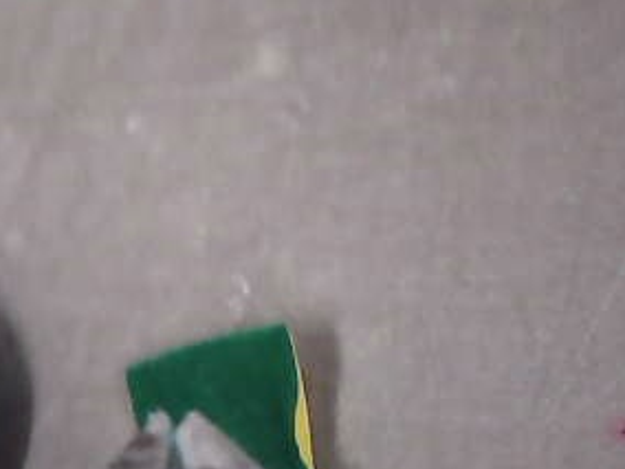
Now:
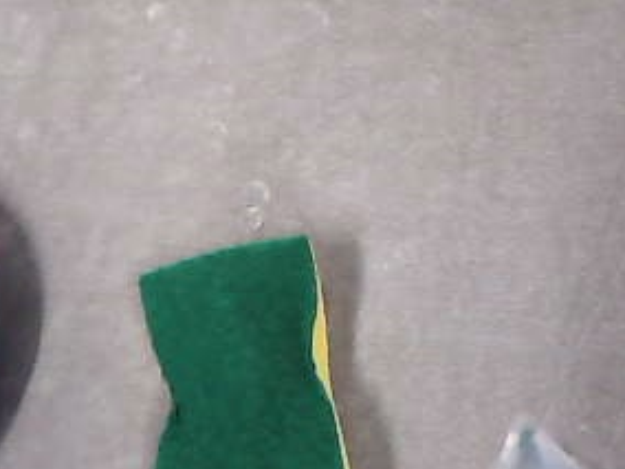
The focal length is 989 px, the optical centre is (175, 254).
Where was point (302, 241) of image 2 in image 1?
[281, 330]
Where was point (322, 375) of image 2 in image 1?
[306, 459]
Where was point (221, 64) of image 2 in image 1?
[198, 170]
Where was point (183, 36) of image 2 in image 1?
[162, 145]
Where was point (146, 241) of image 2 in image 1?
[132, 336]
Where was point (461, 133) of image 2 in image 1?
[426, 225]
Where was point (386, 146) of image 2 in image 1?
[356, 240]
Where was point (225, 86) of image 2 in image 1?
[203, 190]
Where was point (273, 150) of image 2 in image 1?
[251, 248]
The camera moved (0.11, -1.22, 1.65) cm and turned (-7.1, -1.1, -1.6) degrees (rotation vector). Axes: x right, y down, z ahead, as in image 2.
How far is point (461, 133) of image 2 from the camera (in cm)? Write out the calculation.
In image 1: (426, 225)
Lens distortion: small
Without the rotation = (426, 225) rotated by (7.1, 1.1, 1.6) degrees = (452, 108)
Disparity in y = 108 - 133 = -25 px
Pixels from centre = 108 - 254 = -146 px
Depth = (focal length * move down - pixels from centre * move ahead) / disparity = (989 * (-1.22) - (-146) * 1.65) / (-25) = (-1206.58 - (-240.9)) / (-25) = -965.68 / (-25) = 38.6 cm
